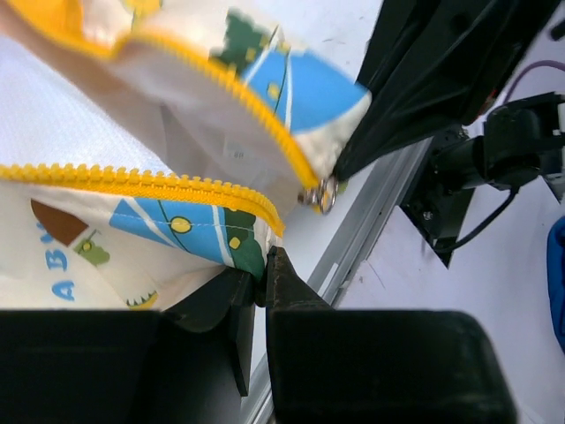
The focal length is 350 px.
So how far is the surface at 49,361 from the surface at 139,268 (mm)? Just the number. 108
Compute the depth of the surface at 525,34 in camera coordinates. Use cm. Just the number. 15
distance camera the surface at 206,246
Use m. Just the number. 0.11
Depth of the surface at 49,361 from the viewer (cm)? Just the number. 3
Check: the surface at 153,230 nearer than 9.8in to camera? Yes.
